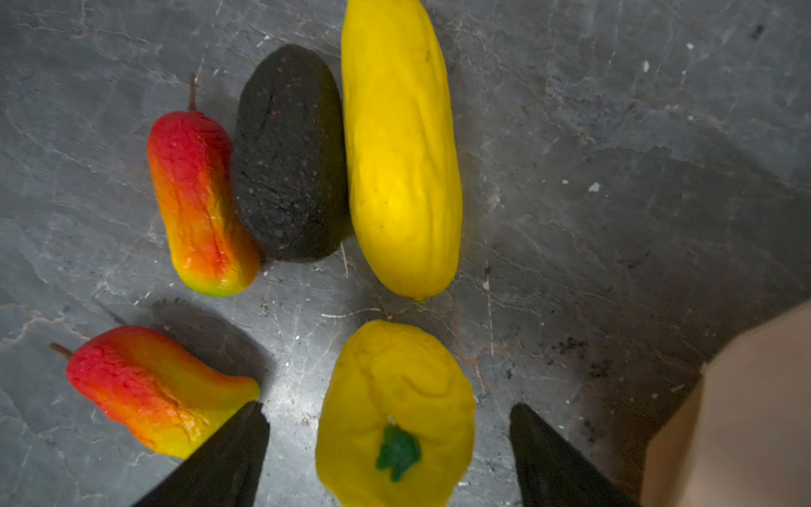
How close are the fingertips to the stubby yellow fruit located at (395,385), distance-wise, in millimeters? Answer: Roughly 8 millimeters
